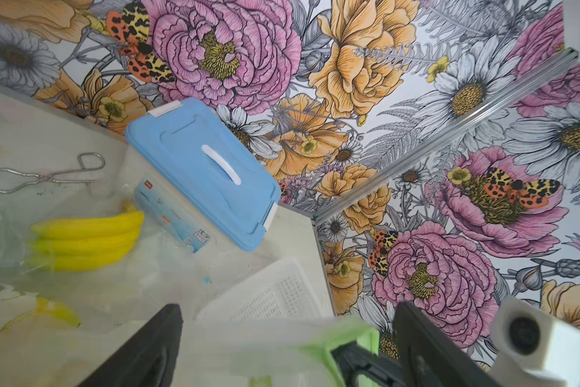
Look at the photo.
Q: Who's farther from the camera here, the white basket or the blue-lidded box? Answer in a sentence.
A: Of the white basket and the blue-lidded box, the one with the larger depth is the white basket.
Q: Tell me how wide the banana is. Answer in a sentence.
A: A gripper closing on the banana needs an opening of about 3.7 in.
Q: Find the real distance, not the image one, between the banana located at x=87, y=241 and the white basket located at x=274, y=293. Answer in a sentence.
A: From the banana to the white basket it is 18.3 in.
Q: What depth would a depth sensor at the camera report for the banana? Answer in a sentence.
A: Relative to the camera, the banana sits at a depth of 15.9 in.
